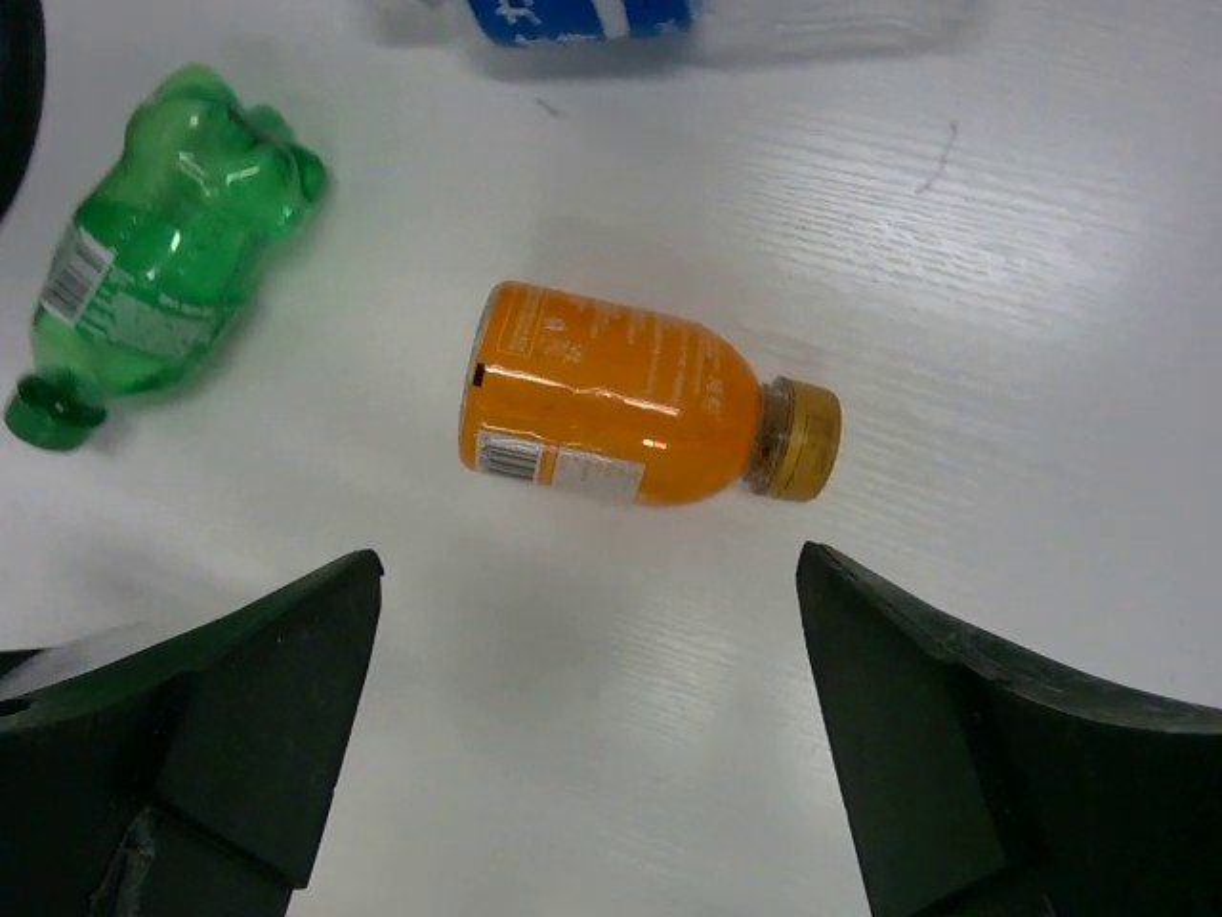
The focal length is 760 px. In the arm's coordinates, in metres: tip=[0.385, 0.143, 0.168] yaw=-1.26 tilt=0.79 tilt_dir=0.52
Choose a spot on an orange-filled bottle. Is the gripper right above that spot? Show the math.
Orange-filled bottle: pixel (600, 400)
Going straight down, the gripper lands at: (655, 498)
Offset right in the picture ≈ -0.014 m
Offset up in the picture ≈ 0.030 m
Picture right, in the arm's axes = (cos(yaw), sin(yaw)) = (cos(-1.26), sin(-1.26)) = (0.306, -0.952)
Picture up, in the arm's axes = (-sin(yaw), cos(yaw)) = (0.952, 0.306)
Move = offset right × picture right + offset up × picture up = -0.014 × (0.306, -0.952) + 0.030 × (0.952, 0.306) = (0.024, 0.023) m
Goal = tip + move = (0.385, 0.143) + (0.024, 0.023) = (0.409, 0.166) m
Length of the move = √(0.024² + 0.023²) = 0.033 m
Lined up (within 0.02 m)? 0.033 ≥ 0.02, so no
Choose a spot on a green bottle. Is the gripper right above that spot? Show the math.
Green bottle: pixel (163, 253)
Going straight down, the gripper lands at: (655, 498)
Offset right in the picture ≈ -0.168 m
Offset up in the picture ≈ 0.080 m
Picture right, in the arm's axes = (cos(yaw), sin(yaw)) = (cos(-1.26), sin(-1.26)) = (0.306, -0.952)
Picture up, in the arm's axes = (-sin(yaw), cos(yaw)) = (0.952, 0.306)
Move = offset right × picture right + offset up × picture up = -0.168 × (0.306, -0.952) + 0.080 × (0.952, 0.306) = (0.025, 0.184) m
Goal = tip + move = (0.385, 0.143) + (0.025, 0.184) = (0.410, 0.327) m
Length of the move = √(0.025² + 0.184²) = 0.186 m
Lined up (within 0.02 m)? 0.186 ≥ 0.02, so no
